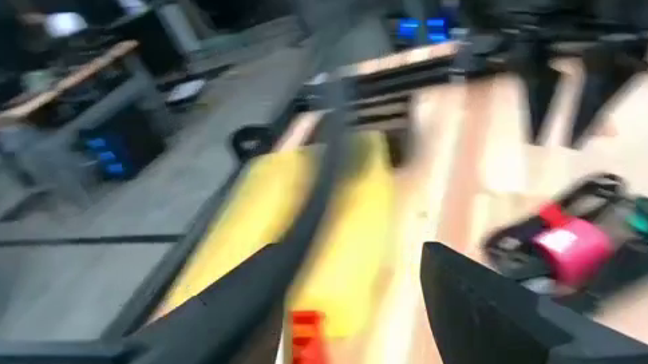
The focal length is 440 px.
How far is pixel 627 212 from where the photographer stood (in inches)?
14.22

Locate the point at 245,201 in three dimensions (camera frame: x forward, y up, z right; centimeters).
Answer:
(55.7, -2.5, -10.1)

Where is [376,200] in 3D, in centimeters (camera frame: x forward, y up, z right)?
(48.9, -2.1, 5.9)

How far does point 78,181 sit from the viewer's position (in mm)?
3359

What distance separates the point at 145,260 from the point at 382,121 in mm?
2044

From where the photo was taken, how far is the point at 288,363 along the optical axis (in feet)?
1.076

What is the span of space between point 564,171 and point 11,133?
362.6 cm

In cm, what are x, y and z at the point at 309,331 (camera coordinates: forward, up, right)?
(34.1, -11.8, -1.1)

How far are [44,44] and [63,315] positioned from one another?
2259 millimetres

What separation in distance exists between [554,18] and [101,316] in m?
2.256

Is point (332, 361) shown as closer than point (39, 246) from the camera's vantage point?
Yes

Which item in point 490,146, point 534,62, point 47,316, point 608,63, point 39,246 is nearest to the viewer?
point 608,63

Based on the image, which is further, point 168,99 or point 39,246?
point 168,99

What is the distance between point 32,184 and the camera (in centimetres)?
344.1

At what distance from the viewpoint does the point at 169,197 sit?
2837 mm

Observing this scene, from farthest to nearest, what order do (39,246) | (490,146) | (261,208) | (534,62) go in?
(39,246) → (261,208) → (490,146) → (534,62)

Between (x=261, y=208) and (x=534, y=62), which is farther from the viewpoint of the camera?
(x=261, y=208)

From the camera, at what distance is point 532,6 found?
31.7cm

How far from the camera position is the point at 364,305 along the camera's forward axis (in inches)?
15.60

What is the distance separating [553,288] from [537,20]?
21.2 centimetres

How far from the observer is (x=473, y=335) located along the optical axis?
0.078 meters

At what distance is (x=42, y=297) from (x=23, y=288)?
28.5cm

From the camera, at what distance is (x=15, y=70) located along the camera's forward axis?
129.39 inches
